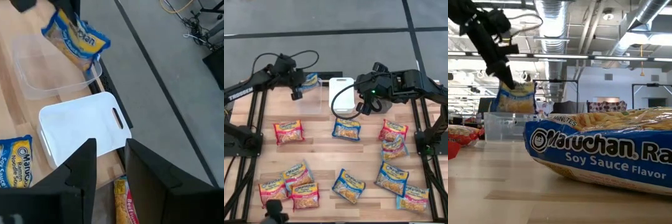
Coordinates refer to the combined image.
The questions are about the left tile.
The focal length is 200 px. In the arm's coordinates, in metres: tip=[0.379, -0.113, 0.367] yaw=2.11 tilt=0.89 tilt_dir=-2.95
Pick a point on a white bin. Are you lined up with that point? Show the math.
White bin: pixel (78, 127)
Spot straight below the gripper: (28, 195)
Gap right in the image ~ 0.101 m
Gap up in the image ~ 0.165 m
Image right, in the arm's axes = (cos(yaw), sin(yaw)) = (cos(2.11), sin(2.11)) = (-0.513, 0.858)
Image up, in the arm's axes = (-sin(yaw), cos(yaw)) = (-0.858, -0.513)
Move = gap right * image right + gap up * image up = 0.101 * (-0.513, 0.858) + 0.165 * (-0.858, -0.513) = (-0.193, 0.002) m
New position = tip + move = (0.379, -0.113) + (-0.193, 0.002) = (0.186, -0.111) m
Distance to move = sqrt((-0.193)**2 + 0.002**2) = 0.193 m
Lined up (within 0.02 m)? 0.193 >= 0.02, so no
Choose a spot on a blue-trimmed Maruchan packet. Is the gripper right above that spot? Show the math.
Blue-trimmed Maruchan packet: pixel (76, 37)
Spot straight below the gripper: (28, 195)
Gap right in the image ~ 0.034 m
Gap up in the image ~ 0.290 m
Image right, in the arm's axes = (cos(yaw), sin(yaw)) = (cos(2.11), sin(2.11)) = (-0.513, 0.858)
Image up, in the arm's axes = (-sin(yaw), cos(yaw)) = (-0.858, -0.513)
Move = gap right * image right + gap up * image up = 0.034 * (-0.513, 0.858) + 0.290 * (-0.858, -0.513) = (-0.266, -0.120) m
New position = tip + move = (0.379, -0.113) + (-0.266, -0.120) = (0.113, -0.233) m
Distance to move = sqrt((-0.266)**2 + (-0.120)**2) = 0.292 m
Lined up (within 0.02 m)? 0.292 >= 0.02, so no
